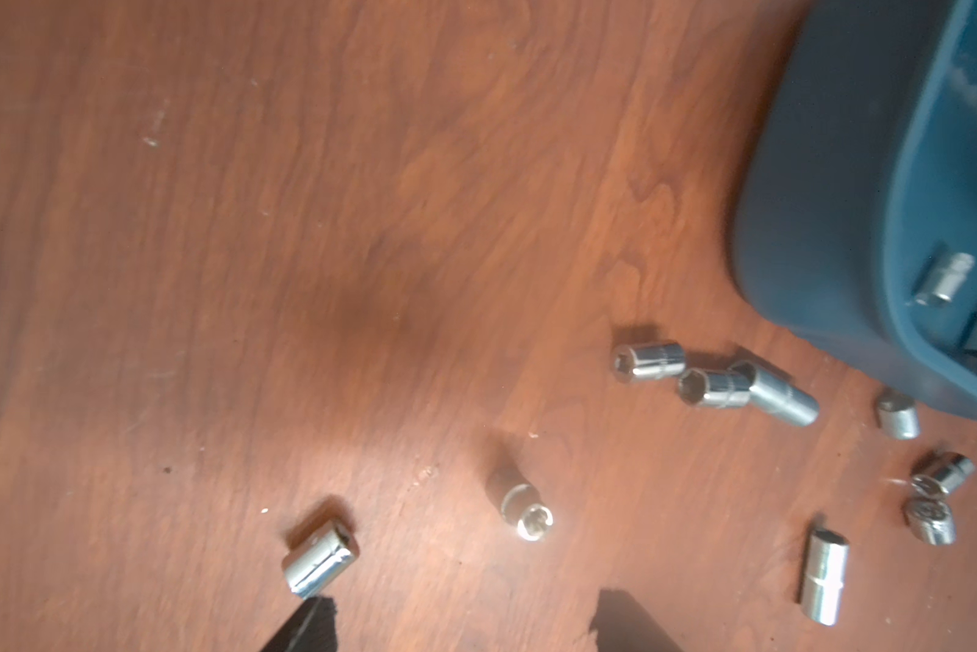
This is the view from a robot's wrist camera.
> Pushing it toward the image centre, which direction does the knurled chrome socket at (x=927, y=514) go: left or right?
left
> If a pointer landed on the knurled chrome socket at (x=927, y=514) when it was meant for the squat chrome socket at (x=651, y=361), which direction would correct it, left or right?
left
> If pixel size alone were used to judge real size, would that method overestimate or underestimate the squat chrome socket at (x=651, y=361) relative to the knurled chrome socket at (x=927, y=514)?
overestimate
